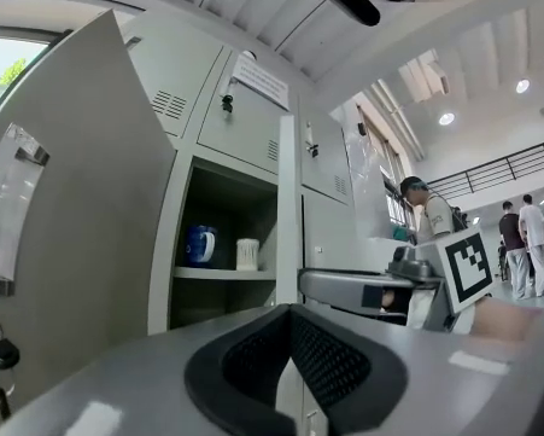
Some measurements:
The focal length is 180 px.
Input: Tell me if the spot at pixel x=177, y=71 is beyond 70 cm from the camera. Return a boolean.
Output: False
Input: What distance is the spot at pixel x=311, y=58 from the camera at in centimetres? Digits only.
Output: 136.6
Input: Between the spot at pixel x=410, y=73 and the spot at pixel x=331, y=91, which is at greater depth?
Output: spot at pixel x=410, y=73
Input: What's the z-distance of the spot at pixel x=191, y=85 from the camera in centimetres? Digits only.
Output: 36.6
